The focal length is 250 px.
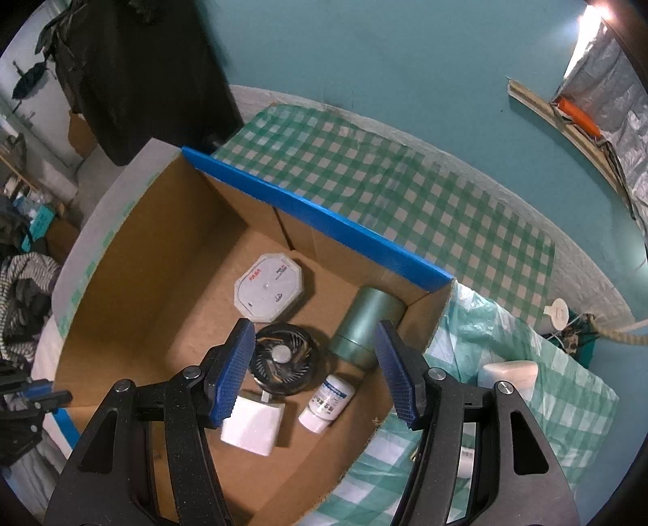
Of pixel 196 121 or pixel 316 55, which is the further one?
pixel 196 121

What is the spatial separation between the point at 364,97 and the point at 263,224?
642 millimetres

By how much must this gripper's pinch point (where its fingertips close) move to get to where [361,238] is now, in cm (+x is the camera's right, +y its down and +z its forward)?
(2.6, -4.9, 0.7)

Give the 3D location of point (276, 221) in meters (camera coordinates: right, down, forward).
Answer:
(-0.030, -0.032, 0.199)

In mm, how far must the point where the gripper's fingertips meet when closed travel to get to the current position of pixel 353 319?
66

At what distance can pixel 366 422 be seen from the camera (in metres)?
0.118

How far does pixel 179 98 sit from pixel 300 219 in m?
0.971

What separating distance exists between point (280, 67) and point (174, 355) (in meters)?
0.888

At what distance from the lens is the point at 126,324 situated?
198 mm

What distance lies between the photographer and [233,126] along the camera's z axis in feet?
3.423

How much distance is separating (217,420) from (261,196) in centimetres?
14.0

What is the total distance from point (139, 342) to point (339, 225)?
25.6cm

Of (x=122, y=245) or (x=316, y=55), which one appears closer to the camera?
(x=122, y=245)

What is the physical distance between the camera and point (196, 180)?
20.5 cm

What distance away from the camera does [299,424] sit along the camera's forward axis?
19.4 centimetres

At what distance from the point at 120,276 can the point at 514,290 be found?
0.805 meters

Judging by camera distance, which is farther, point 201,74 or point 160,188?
point 201,74

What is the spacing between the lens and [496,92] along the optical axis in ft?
1.155

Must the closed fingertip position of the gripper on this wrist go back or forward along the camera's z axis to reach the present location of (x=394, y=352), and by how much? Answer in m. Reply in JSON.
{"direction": "back", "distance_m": 0.040}

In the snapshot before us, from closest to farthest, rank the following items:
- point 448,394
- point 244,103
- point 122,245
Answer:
point 448,394 < point 122,245 < point 244,103

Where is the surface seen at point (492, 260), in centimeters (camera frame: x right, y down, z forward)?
(49.1, -0.4, 55.9)

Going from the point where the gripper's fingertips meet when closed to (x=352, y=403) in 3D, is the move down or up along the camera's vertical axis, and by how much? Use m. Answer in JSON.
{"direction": "down", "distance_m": 0.076}

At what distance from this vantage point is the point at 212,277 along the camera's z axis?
25.1cm

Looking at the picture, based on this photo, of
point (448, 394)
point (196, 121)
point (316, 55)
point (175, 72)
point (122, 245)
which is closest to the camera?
point (448, 394)

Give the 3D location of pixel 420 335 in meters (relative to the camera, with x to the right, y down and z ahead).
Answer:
(0.058, 0.040, 0.123)

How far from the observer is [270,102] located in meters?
0.862

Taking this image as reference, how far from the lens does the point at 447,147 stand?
0.600 m
